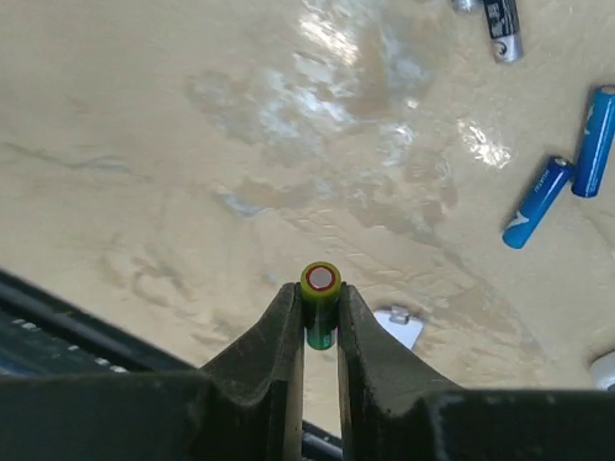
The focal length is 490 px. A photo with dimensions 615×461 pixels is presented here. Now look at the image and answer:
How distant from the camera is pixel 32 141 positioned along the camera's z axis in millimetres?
240

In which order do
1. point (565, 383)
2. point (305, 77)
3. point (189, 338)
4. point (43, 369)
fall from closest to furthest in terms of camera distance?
1. point (565, 383)
2. point (305, 77)
3. point (189, 338)
4. point (43, 369)

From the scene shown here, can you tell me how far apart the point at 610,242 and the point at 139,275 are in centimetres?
24.5

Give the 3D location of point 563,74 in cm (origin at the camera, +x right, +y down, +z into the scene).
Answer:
(9.3, -5.7, 17.2)

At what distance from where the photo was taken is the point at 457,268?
23.5 centimetres

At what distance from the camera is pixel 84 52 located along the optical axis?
0.206m

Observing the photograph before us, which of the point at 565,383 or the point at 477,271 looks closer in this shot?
the point at 565,383

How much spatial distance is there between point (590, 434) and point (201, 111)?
0.203m

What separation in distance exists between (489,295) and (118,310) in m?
0.222

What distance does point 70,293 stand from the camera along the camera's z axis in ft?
1.010

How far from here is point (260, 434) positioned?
0.170 feet

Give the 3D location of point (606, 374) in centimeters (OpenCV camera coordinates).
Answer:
(15.4, 7.4, 24.1)

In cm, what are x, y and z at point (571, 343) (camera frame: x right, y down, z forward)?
(14.0, 6.0, 25.0)

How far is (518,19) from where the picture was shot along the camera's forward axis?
16.4cm

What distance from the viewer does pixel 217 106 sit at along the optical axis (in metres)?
0.209

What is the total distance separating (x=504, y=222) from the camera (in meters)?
0.214

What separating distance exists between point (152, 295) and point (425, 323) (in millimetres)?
161

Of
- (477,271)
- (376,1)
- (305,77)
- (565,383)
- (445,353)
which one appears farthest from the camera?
(445,353)

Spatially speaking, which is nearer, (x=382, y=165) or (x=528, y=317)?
(x=382, y=165)

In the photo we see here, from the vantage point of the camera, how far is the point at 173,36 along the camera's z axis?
194mm

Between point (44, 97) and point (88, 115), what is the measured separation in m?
0.021
